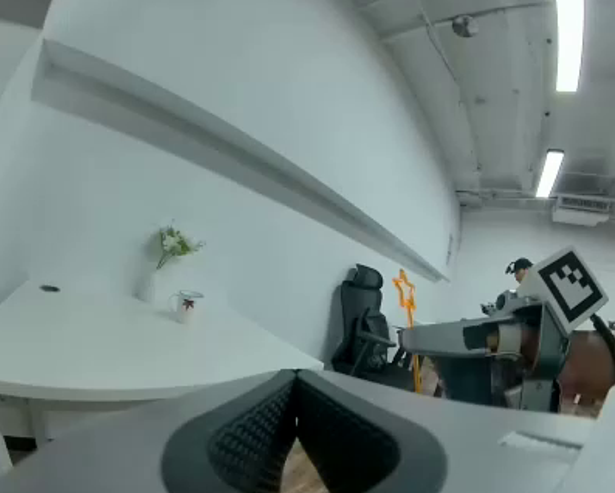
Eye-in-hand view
Can you measure the cup seen at <188, 307> to the spot at pixel <392, 112>? Roughly is fine. Don't guess: give 'NOT_FOUND' if it isn't shown.
Answer: 2.1 m
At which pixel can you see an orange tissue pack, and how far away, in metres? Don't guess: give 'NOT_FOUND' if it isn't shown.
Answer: NOT_FOUND
What's the distance to the spot at pixel <113, 200> from the camera position? Roughly is fine.
Answer: 0.7 m
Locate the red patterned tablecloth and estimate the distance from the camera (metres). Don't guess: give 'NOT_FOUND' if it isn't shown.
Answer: NOT_FOUND
